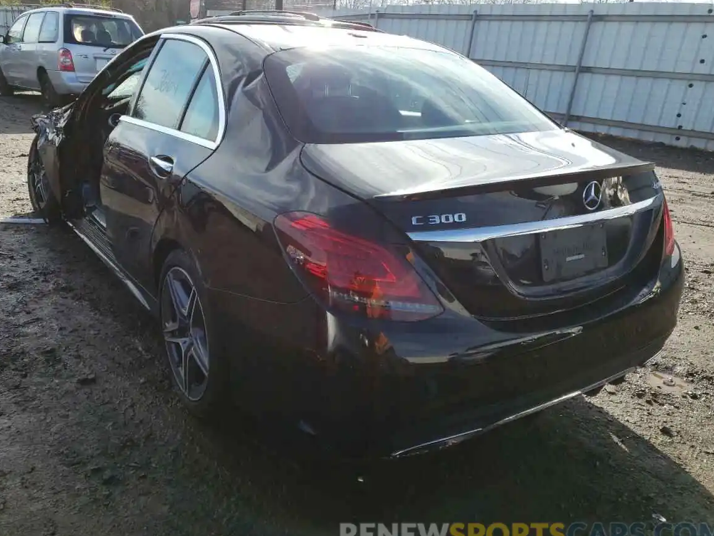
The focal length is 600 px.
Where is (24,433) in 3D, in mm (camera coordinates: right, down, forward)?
(-1365, 682, 2428)

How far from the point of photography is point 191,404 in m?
2.47

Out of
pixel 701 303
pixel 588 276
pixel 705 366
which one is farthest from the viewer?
pixel 701 303

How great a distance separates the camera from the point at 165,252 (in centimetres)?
265

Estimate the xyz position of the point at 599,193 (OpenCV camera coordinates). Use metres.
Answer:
(0.83, -0.25, 2.05)

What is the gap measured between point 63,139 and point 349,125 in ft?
9.33

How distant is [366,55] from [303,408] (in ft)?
5.55

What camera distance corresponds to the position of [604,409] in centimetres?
285

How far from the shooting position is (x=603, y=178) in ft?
6.79

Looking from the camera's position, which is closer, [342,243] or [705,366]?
[342,243]

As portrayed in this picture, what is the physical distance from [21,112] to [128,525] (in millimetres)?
11461

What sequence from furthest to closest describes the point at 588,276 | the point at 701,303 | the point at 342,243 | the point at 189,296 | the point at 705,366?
the point at 701,303, the point at 705,366, the point at 189,296, the point at 588,276, the point at 342,243

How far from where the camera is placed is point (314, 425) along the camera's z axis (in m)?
1.82

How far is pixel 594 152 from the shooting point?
236cm

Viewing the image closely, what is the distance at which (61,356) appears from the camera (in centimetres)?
303

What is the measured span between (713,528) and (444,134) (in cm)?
177

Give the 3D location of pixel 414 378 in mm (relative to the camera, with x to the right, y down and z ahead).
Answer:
(165, 317, 1706)

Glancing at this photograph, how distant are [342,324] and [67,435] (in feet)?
4.81

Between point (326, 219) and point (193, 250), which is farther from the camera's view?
point (193, 250)

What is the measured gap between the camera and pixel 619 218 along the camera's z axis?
212 cm

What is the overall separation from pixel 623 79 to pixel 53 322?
12.7 metres

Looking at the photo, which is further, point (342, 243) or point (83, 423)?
point (83, 423)

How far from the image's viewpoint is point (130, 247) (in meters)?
3.08
